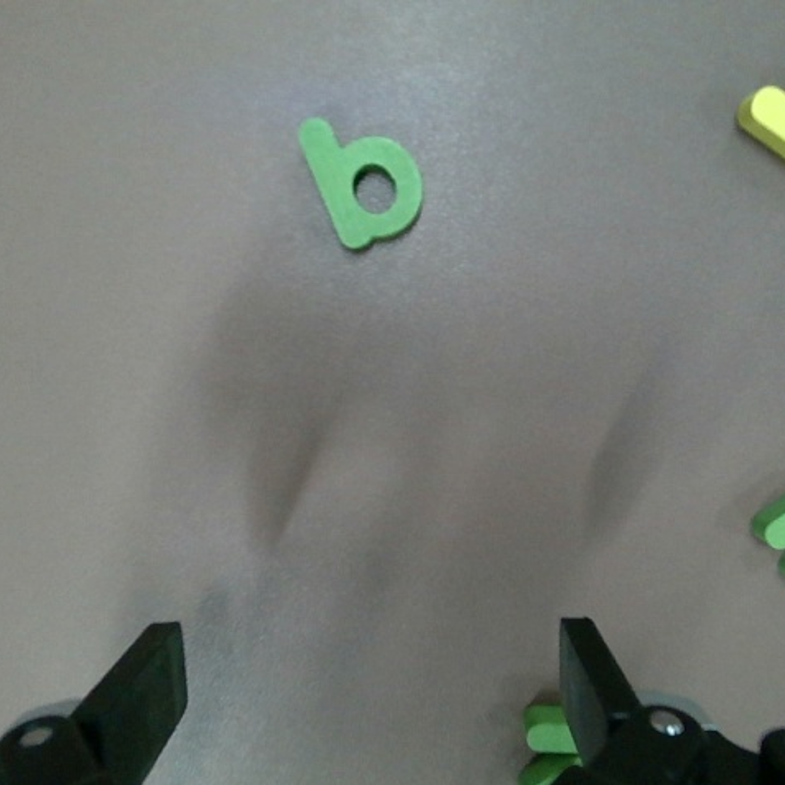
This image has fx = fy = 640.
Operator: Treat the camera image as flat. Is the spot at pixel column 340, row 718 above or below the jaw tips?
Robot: below
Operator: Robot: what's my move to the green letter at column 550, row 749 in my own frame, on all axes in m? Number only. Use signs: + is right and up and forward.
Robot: 0.049, -0.040, 0.008
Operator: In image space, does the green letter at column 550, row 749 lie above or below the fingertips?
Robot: below
